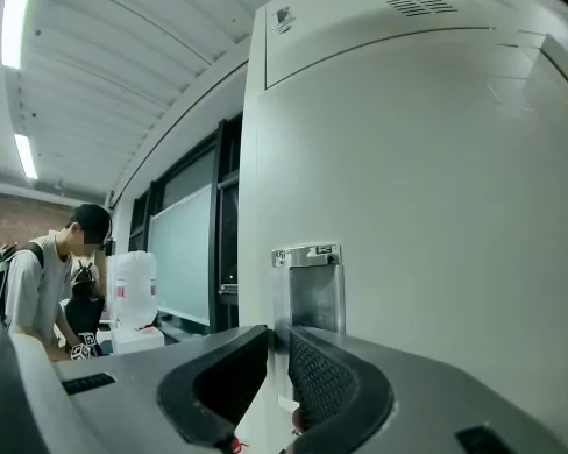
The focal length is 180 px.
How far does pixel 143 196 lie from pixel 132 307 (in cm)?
266.4

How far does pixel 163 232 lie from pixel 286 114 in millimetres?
2323

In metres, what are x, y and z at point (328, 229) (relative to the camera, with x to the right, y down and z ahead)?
(0.029, 0.002, 0.112)

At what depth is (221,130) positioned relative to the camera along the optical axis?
144.3cm

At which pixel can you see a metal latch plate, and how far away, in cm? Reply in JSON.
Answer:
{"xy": [309, 293], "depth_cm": 10.6}

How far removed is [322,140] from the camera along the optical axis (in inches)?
4.87

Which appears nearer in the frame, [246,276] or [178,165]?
[246,276]

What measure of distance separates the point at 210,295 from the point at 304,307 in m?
1.205

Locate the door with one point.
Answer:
(452, 211)

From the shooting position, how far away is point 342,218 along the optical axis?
110 millimetres

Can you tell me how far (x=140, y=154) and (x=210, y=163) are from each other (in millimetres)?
1246

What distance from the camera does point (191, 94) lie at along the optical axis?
1.327 meters

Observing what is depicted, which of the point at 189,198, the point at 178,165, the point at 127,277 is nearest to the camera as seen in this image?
the point at 127,277

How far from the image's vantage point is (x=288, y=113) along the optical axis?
5.55 inches

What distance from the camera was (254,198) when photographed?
0.143 m

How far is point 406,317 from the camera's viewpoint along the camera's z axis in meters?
0.085

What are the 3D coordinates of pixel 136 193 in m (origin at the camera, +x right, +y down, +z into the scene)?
(-2.562, -0.627, 2.514)

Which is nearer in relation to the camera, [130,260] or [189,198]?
[130,260]

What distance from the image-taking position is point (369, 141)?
112 mm
